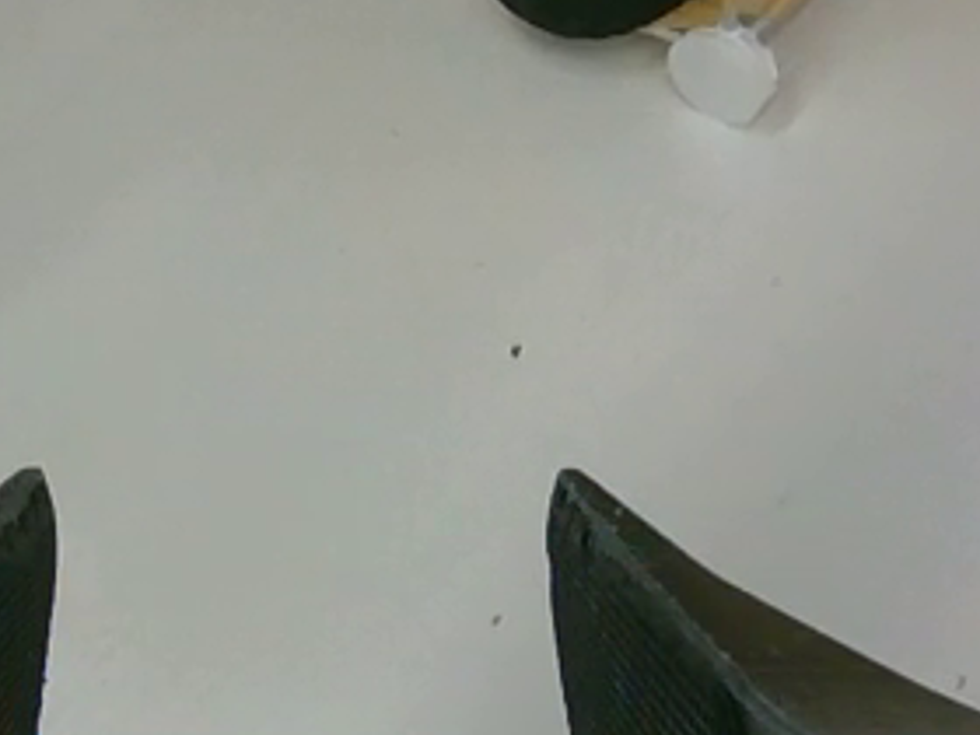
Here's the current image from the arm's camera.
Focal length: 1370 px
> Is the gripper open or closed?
The gripper is open.
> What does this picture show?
Two dark, ridged gripper fingers reach over a pale, lightly speckled surface, with a black rounded object, something yellowish-tan and a whitish rounded piece partly in view at the top.
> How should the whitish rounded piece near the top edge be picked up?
Grip it gently by its sides, taking care not to bump the things right next to it.
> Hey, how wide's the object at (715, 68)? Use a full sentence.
The object at (715, 68) is roughly 3.5 cm across.
